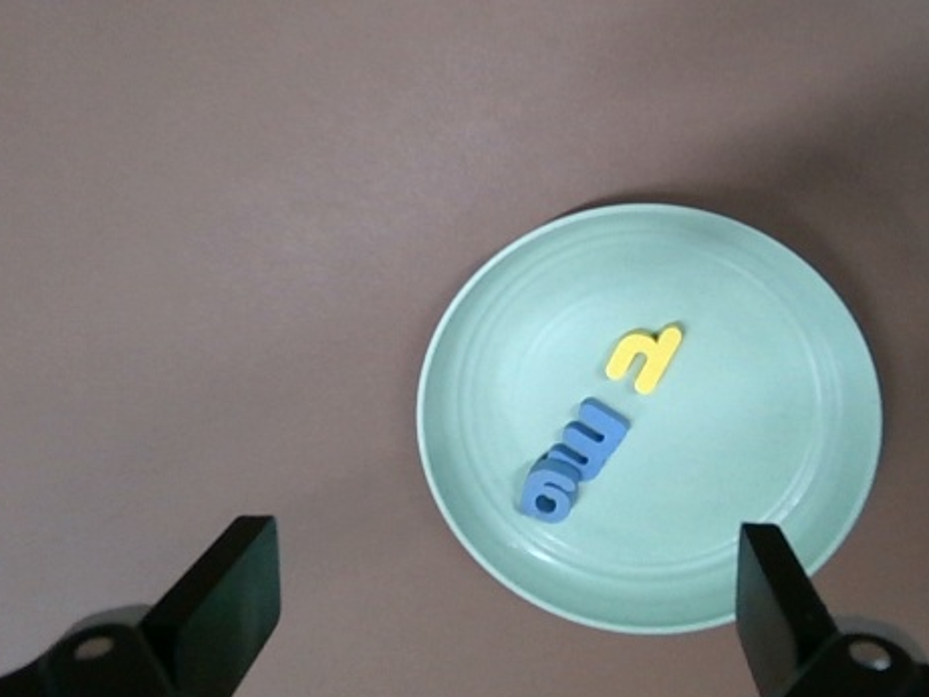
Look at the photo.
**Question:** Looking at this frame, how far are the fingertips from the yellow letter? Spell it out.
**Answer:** Nineteen centimetres.

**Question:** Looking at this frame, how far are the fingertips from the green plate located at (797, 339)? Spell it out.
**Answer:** Twenty-one centimetres.

